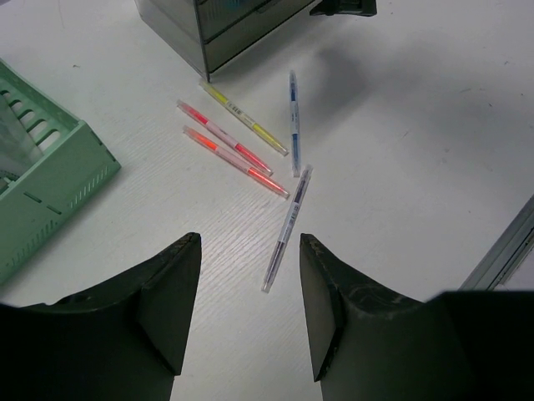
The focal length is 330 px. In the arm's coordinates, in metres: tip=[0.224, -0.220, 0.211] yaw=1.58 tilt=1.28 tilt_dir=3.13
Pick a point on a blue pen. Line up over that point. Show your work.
Blue pen: pixel (294, 102)
Where the gripper would land: (247, 296)
Error right in the picture ≈ 0.055 m
Error up in the picture ≈ 0.239 m
Picture right, in the arm's axes = (cos(yaw), sin(yaw)) = (cos(1.58), sin(1.58)) = (-0.009, 1.000)
Picture up, in the arm's axes = (-sin(yaw), cos(yaw)) = (-1.000, -0.009)
Move = error right × picture right + error up × picture up = 0.055 × (-0.009, 1.000) + 0.239 × (-1.000, -0.009) = (-0.239, 0.053) m
Target = tip + move = (0.224, -0.220) + (-0.239, 0.053) = (-0.015, -0.167) m
Length of the move = √((-0.239)² + 0.053²) = 0.245 m
Lined up already (within 0.02 m)? 0.245 ≥ 0.02, so no
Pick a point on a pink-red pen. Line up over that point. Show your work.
Pink-red pen: pixel (214, 129)
Where the gripper would land: (247, 296)
Error right in the picture ≈ -0.045 m
Error up in the picture ≈ 0.196 m
Picture right, in the arm's axes = (cos(yaw), sin(yaw)) = (cos(1.58), sin(1.58)) = (-0.009, 1.000)
Picture up, in the arm's axes = (-sin(yaw), cos(yaw)) = (-1.000, -0.009)
Move = error right × picture right + error up × picture up = -0.045 × (-0.009, 1.000) + 0.196 × (-1.000, -0.009) = (-0.196, -0.047) m
Target = tip + move = (0.224, -0.220) + (-0.196, -0.047) = (0.028, -0.267) m
Length of the move = √((-0.196)² + (-0.047)²) = 0.202 m
Lined up already (within 0.02 m)? 0.202 ≥ 0.02, so no
